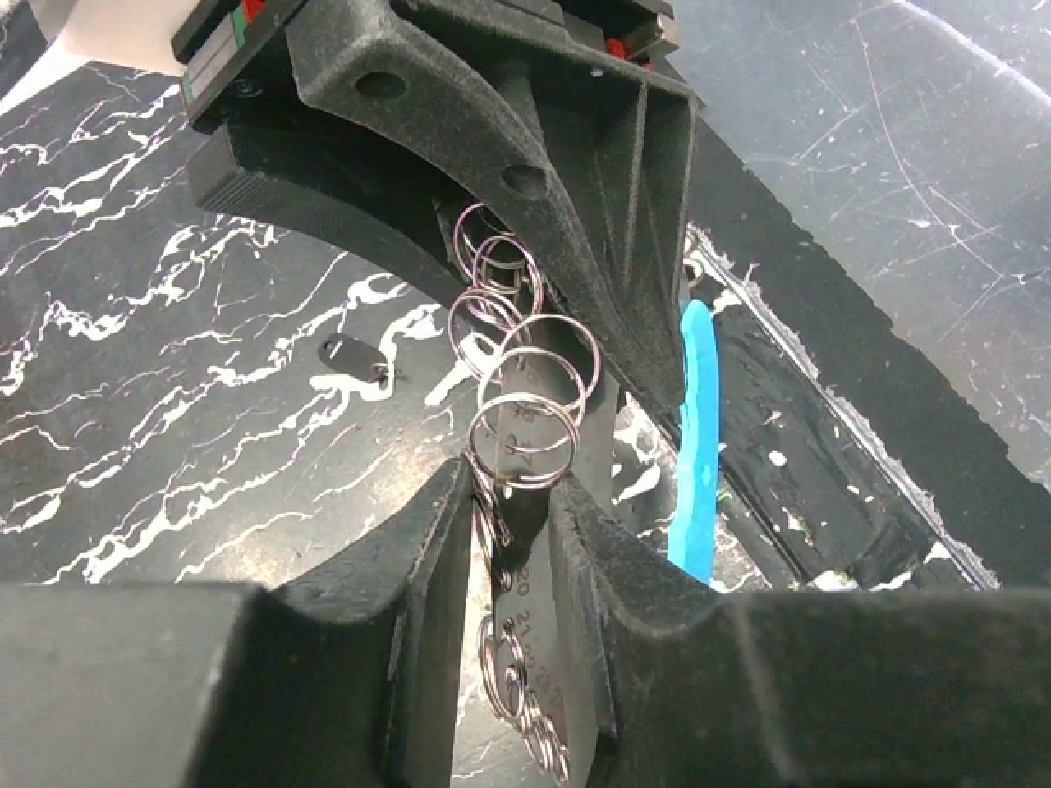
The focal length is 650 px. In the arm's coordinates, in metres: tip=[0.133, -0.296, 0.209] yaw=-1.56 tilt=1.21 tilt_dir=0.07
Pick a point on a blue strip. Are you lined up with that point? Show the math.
Blue strip: at (692, 534)
Going straight down, the gripper lands at: (505, 480)
Offset right in the picture: about 0.049 m
Offset up in the picture: about -0.005 m
Picture right, in the arm's axes = (cos(yaw), sin(yaw)) = (cos(-1.56), sin(-1.56)) = (0.011, -1.000)
Picture up, in the arm's axes = (-sin(yaw), cos(yaw)) = (1.000, 0.011)
Move = offset right * picture right + offset up * picture up = 0.049 * (0.011, -1.000) + (-0.005) * (1.000, 0.011) = (-0.004, -0.049) m
Target = tip + move = (0.133, -0.296) + (-0.004, -0.049) = (0.129, -0.345) m
Length of the move = sqrt((-0.004)^2 + (-0.049)^2) = 0.049 m
Lined up (within 0.02 m)? 0.049 >= 0.02, so no
